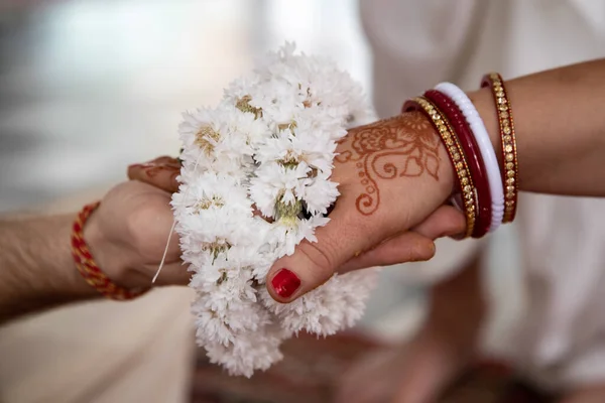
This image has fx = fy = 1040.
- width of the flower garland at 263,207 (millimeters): 91
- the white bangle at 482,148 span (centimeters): 6.8
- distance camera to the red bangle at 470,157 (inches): 18.6
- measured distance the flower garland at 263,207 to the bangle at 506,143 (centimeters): 12.0
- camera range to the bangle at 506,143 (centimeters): 47.9
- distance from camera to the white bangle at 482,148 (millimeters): 472
